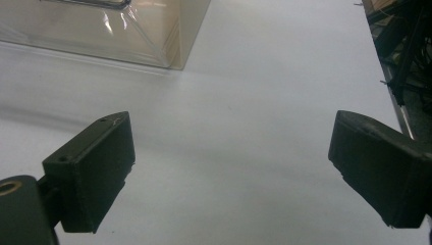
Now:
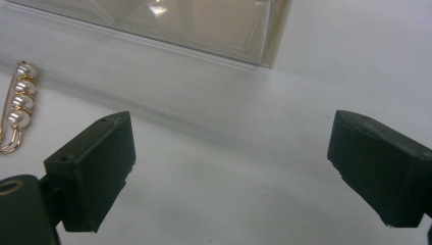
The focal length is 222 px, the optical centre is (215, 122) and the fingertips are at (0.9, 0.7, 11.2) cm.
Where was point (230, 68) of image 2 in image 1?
[143, 74]
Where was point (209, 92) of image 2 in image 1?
[122, 97]
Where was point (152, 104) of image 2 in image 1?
[66, 114]
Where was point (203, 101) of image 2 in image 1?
[116, 106]
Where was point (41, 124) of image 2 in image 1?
out of view
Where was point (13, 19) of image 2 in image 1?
out of view
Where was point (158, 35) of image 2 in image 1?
[75, 48]
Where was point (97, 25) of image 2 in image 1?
[12, 42]
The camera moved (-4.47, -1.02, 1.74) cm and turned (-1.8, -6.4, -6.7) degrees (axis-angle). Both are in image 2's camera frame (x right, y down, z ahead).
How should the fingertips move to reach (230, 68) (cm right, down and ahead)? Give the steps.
Same point in image 1: (143, 74)
Lens distortion: small
With the camera's turn undone = (143, 74) rotated by (1.8, 6.4, 6.7) degrees = (175, 62)
Shift in x = 175 − 230 = -55 px
Pixels from centre = 175 − 215 = -40 px
Depth = (focal length × move right − pixels from centre × move ahead) ÷ shift = (222 × (-4.47) − (-40) × 1.74) ÷ (-55) = (-992.34 − (-69.6)) ÷ (-55) = -922.74 ÷ (-55) = 16.8 cm
Right of the camera = (x − centre x) × depth ÷ focal length = (230 − 215) × 16.8 ÷ 222 = 1.1 cm
Down from the camera = (y − centre y) × depth ÷ focal length = (68 − 122) × 16.8 ÷ 222 = -4.1 cm
Offset = (right, down, depth) − fingertips = (1.1, -4.1, 16.8) − (0.9, 0.7, 11.2) = (0.2, -4.8, 5.6) cm
Is that point where the fingertips would close? no
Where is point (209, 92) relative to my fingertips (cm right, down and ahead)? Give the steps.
Same point in image 1: (122, 97)
Lens distortion: small
With the camera's turn undone = (122, 97) rotated by (1.8, 6.4, 6.7) degrees = (153, 82)
Shift in x = 153 − 209 = -56 px
Pixels from centre = 153 − 215 = -62 px
Depth = (focal length × move right − pixels from centre × move ahead) ÷ shift = (222 × (-4.47) − (-62) × 1.74) ÷ (-56) = (-992.34 − (-107.88)) ÷ (-56) = -884.46 ÷ (-56) = 15.8 cm
Right of the camera = (x − centre x) × depth ÷ focal length = (209 − 215) × 15.8 ÷ 222 = -0.4 cm
Down from the camera = (y − centre y) × depth ÷ focal length = (92 − 122) × 15.8 ÷ 222 = -2.1 cm
Offset = (right, down, depth) − fingertips = (-0.4, -2.1, 15.8) − (0.9, 0.7, 11.2) = (-1.3, -2.8, 4.6) cm
Is that point where the fingertips would close? no
